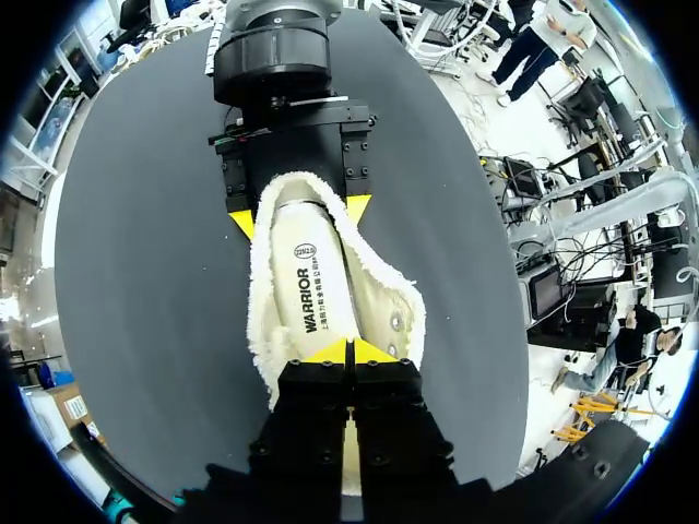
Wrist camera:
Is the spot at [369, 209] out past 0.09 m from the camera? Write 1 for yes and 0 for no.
1

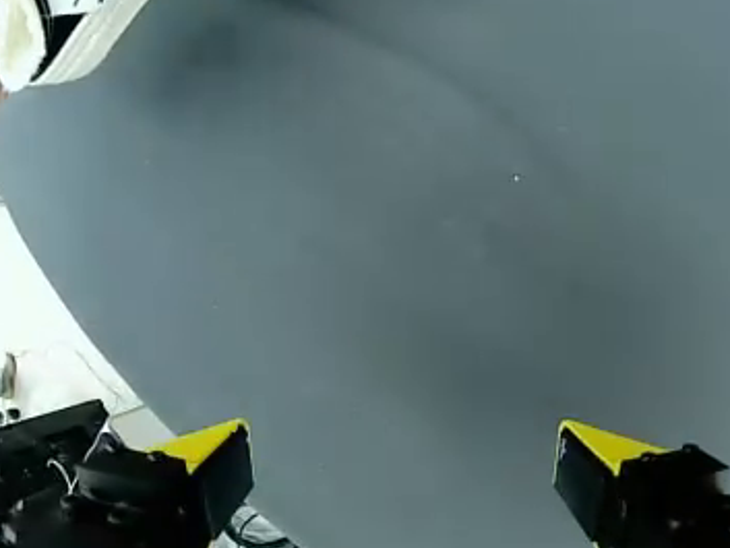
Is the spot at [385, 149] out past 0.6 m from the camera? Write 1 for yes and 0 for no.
0

